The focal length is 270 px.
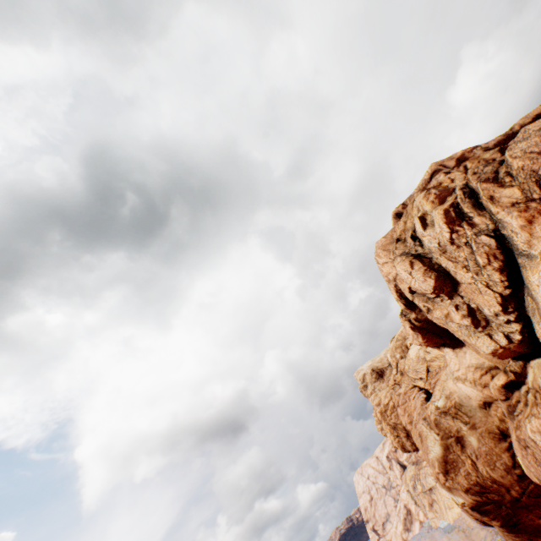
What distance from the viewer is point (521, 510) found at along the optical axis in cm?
2203

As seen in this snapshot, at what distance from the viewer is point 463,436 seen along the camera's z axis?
906 inches

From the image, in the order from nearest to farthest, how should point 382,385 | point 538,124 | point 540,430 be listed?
1. point 540,430
2. point 538,124
3. point 382,385

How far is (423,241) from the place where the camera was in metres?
19.1

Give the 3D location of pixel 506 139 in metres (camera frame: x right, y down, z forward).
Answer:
(20.66, -11.50, 23.66)

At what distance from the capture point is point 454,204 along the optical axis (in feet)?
58.2

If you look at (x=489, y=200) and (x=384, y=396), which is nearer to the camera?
(x=489, y=200)

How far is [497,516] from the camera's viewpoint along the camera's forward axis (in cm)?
2272

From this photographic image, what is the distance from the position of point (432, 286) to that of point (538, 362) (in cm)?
709

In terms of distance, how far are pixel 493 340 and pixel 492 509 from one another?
58.2 ft

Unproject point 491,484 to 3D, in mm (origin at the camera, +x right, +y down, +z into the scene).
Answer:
(18004, 17453, 22031)

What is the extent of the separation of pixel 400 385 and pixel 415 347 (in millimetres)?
10002

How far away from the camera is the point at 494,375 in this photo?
813 inches

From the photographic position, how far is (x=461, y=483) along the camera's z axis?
23422 mm

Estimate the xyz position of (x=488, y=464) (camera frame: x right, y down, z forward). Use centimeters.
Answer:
(1764, 1572, 2192)

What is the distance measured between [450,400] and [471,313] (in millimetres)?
11202

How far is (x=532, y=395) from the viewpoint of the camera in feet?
51.0

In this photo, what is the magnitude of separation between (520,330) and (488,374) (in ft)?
25.0

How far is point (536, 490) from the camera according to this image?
821 inches

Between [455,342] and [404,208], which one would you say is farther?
[404,208]

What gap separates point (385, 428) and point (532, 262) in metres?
67.8

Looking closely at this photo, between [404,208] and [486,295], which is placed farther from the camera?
[404,208]

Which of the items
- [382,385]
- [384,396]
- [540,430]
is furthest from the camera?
[382,385]
